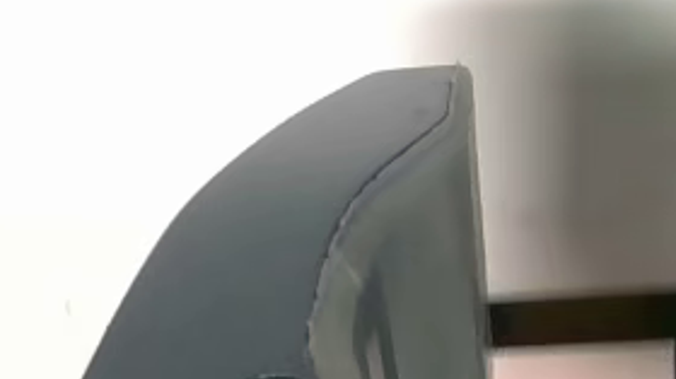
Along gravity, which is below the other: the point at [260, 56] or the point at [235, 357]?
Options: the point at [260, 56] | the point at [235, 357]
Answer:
the point at [260, 56]
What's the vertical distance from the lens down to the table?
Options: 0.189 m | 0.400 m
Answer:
0.189 m
